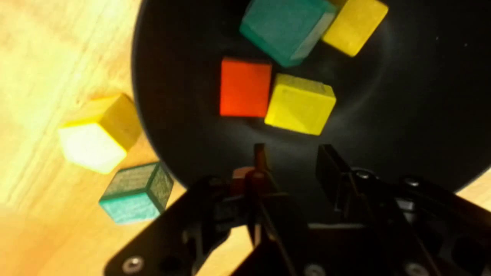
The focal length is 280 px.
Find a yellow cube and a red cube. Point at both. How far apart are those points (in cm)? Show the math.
Yellow cube: at (300, 103), depth ≈ 15.7 cm
Red cube: at (245, 87), depth ≈ 15.7 cm
Difference in the image plane ≈ 3.2 cm
Depth difference = 15.7 - 15.7 = 0.0 cm
Total distance = √(difference in the image plane² + depth difference²) = √(3.2² + 0.0²) = 3.2 cm
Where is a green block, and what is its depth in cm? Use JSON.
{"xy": [285, 26], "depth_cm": 12.9}
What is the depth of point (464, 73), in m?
0.140
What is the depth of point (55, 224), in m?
0.281
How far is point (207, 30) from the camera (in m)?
0.152
